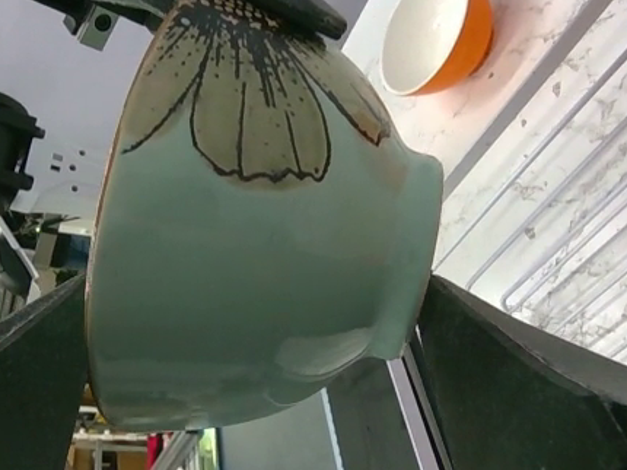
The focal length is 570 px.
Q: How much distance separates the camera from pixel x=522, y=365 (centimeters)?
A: 9.3 centimetres.
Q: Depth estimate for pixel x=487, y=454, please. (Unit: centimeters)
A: 10.9 centimetres.
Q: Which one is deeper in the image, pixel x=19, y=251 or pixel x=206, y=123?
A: Pixel x=19, y=251.
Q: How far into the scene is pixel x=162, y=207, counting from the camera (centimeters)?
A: 10.0 centimetres.
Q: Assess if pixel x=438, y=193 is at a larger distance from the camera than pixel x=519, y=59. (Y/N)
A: N.
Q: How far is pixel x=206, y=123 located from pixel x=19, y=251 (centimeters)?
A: 81.3 centimetres.
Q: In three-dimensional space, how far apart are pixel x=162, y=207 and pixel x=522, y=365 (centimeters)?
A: 6.5 centimetres.
